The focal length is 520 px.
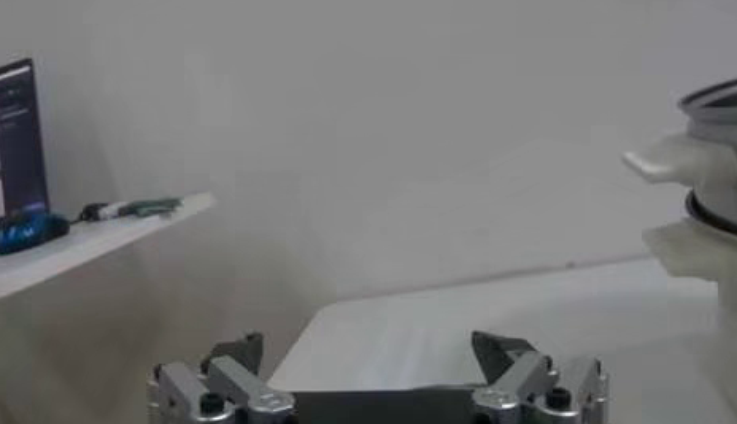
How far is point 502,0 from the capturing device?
0.654 metres

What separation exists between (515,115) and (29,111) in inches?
25.85

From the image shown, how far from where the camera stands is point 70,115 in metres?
0.804

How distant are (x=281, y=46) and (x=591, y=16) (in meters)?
0.395

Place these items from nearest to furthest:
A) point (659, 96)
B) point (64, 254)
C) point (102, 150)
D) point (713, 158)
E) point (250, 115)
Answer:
point (713, 158) → point (64, 254) → point (659, 96) → point (250, 115) → point (102, 150)

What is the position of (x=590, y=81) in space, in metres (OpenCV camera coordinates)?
(0.271, -0.160, 0.655)

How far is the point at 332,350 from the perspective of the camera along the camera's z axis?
0.622 meters

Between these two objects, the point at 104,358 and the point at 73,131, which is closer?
the point at 73,131

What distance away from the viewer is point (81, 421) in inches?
37.02

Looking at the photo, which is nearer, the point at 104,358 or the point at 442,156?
the point at 442,156

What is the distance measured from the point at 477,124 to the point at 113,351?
720 mm

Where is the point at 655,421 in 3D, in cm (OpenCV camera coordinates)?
(20.7, 15.1, 38.3)

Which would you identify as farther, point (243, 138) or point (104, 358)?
point (104, 358)

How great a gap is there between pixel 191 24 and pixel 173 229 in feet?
1.019

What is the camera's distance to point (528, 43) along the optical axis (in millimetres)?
659

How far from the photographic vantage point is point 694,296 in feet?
1.823

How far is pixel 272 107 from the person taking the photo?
740mm

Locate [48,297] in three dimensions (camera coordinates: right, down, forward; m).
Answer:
(-0.568, 0.152, 0.889)

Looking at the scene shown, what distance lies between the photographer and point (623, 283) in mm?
627

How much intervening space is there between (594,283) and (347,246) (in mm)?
332

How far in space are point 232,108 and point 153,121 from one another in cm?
13.4

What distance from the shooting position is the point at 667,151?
330mm

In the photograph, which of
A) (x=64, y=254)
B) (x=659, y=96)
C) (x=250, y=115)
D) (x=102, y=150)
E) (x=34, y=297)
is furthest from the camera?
(x=34, y=297)
